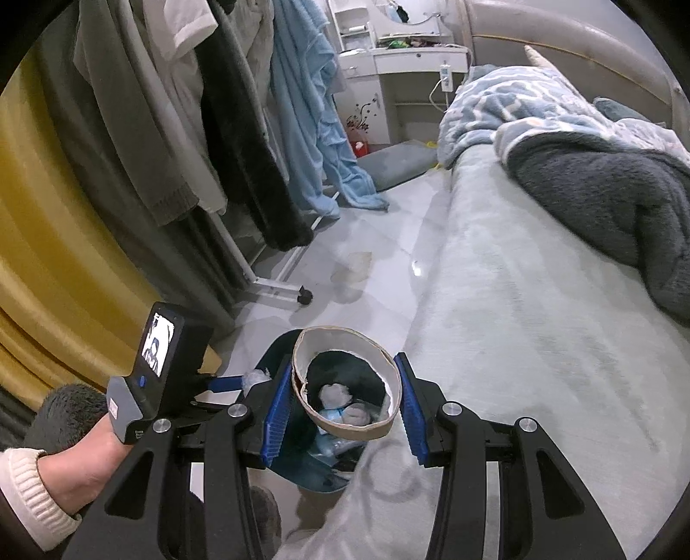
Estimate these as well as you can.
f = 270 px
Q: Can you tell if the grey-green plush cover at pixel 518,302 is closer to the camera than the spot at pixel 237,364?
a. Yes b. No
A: a. Yes
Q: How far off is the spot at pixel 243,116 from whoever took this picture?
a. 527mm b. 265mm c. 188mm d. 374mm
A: d. 374mm
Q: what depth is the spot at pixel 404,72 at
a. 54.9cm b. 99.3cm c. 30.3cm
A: b. 99.3cm
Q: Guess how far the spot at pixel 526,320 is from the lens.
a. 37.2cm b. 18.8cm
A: b. 18.8cm
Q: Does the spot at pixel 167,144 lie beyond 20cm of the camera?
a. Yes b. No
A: a. Yes
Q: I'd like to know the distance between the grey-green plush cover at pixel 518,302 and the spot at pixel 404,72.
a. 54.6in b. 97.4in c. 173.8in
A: a. 54.6in
